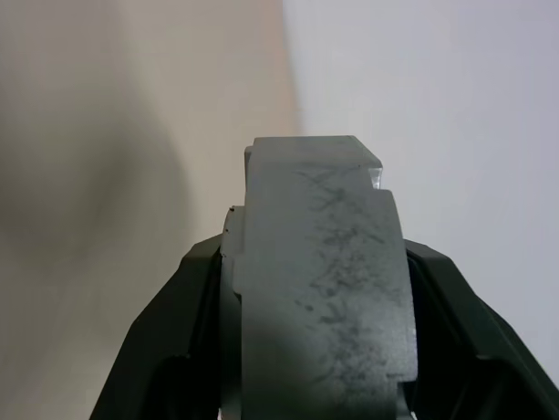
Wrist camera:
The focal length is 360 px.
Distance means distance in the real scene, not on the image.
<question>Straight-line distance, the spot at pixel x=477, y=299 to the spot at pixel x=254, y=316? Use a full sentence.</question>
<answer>From the spot at pixel x=477, y=299 to the spot at pixel x=254, y=316 it is 4.1 cm.</answer>
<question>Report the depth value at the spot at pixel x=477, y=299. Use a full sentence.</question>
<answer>From the viewpoint of this photo, the spot at pixel x=477, y=299 is 6.6 cm away.</answer>
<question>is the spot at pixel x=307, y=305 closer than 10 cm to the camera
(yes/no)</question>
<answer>Yes.</answer>
